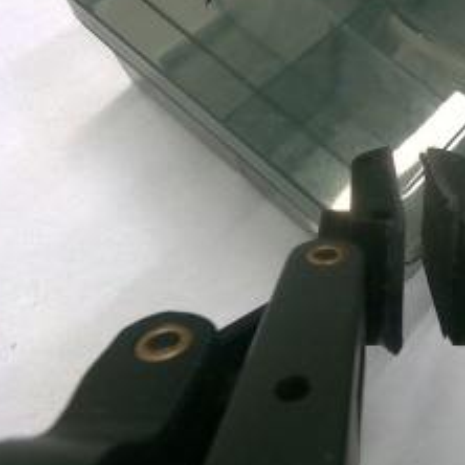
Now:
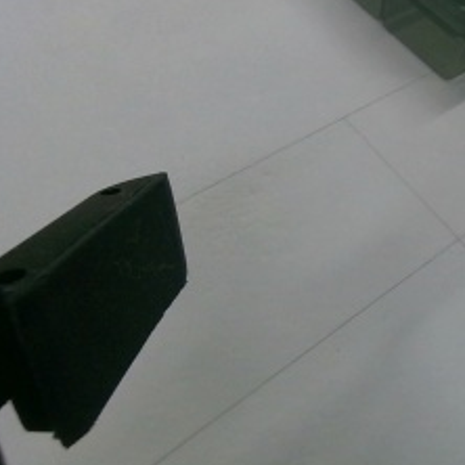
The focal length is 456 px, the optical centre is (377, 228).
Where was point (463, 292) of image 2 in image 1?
out of view
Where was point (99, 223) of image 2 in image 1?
on the gripper
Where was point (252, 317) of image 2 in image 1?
out of view
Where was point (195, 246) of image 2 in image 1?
out of view
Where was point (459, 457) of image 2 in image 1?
out of view
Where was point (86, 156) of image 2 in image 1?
out of view
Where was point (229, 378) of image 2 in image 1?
out of view
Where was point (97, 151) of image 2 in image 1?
out of view
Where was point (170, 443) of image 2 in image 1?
out of view
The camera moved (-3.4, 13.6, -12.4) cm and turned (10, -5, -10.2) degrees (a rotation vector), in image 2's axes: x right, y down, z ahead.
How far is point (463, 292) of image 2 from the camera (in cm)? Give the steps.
Same point in image 1: out of view, so can't triangulate
Estimated depth ≈ 20.7 cm
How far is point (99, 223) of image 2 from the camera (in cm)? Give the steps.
Same point in image 1: it moves with the camera, so can't triangulate
Estimated depth ≈ 6.9 cm
